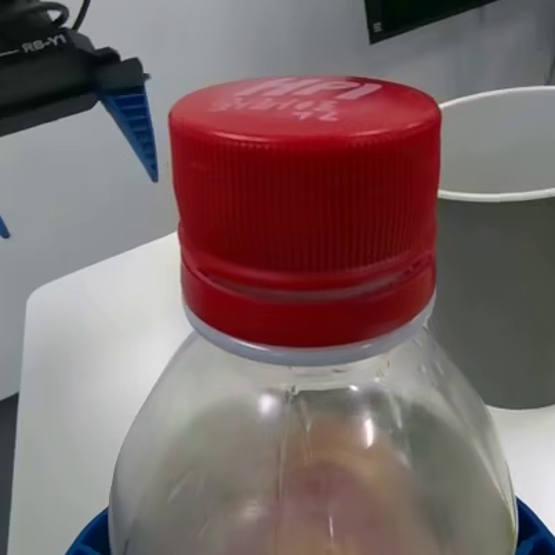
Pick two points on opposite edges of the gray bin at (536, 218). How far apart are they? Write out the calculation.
Actual size ≈ 28.4 cm
Edge pixels: (535, 406), (550, 87)
Apparent size = √((550 − 535)² + (406 − 87)²) = 319 px
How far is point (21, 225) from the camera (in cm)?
160.6
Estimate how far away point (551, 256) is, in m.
0.370
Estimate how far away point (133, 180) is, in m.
1.689
